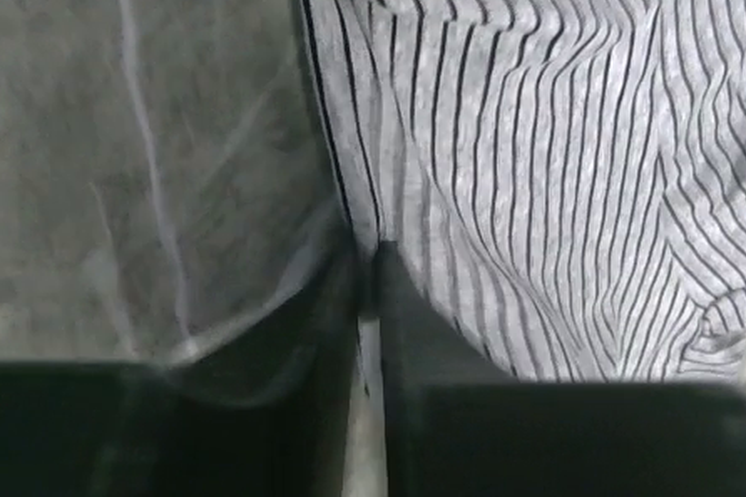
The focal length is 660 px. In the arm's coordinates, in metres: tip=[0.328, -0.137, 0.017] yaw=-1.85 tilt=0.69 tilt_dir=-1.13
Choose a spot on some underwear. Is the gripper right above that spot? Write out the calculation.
Underwear: at (597, 102)
Spot straight below the gripper: (364, 247)
Offset right in the picture ≈ 0.072 m
Offset up in the picture ≈ 0.023 m
Picture right, in the arm's axes = (cos(yaw), sin(yaw)) = (cos(-1.85), sin(-1.85)) = (-0.276, -0.961)
Picture up, in the arm's axes = (-sin(yaw), cos(yaw)) = (0.961, -0.276)
Move = offset right · picture right + offset up · picture up = 0.072 · (-0.276, -0.961) + 0.023 · (0.961, -0.276) = (0.002, -0.076) m
Goal = tip + move = (0.328, -0.137) + (0.002, -0.076) = (0.330, -0.213) m
Distance to move = √(0.002² + (-0.076)²) = 0.076 m
Lined up (within 0.02 m)? 0.076 ≥ 0.02, so no
